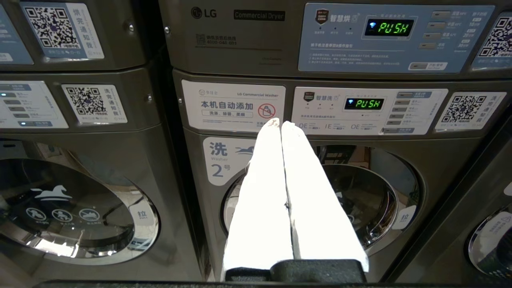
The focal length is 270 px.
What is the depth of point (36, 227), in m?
0.787
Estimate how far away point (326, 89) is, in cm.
46.7
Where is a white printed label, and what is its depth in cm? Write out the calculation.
Pixel: (228, 107)
Edge pixels: (185, 104), (283, 110)
Span in pixels = √((283 - 185)² + (110 - 104)²) = 98 px
Real span ≈ 18.7 cm
Depth = focal length · real span / span in pixels = 270 · 18.7 / 98 = 51.5 cm
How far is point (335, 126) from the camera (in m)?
0.520
